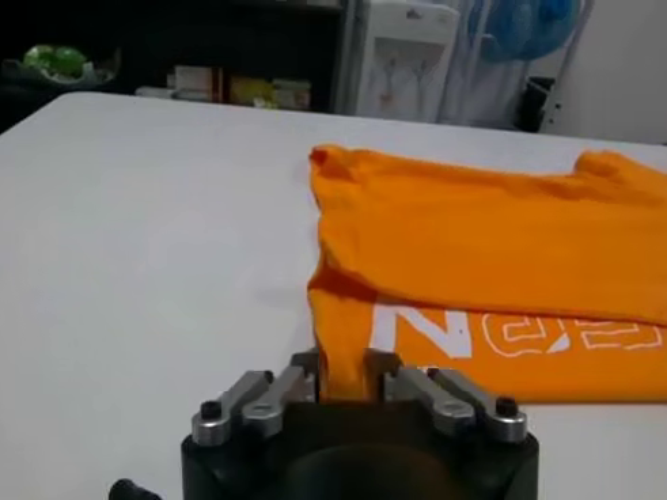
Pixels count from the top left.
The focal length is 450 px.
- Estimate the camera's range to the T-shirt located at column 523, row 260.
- Approximately 35.0 centimetres.
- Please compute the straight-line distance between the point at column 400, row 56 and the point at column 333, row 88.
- approx 34.2 centimetres
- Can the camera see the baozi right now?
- no
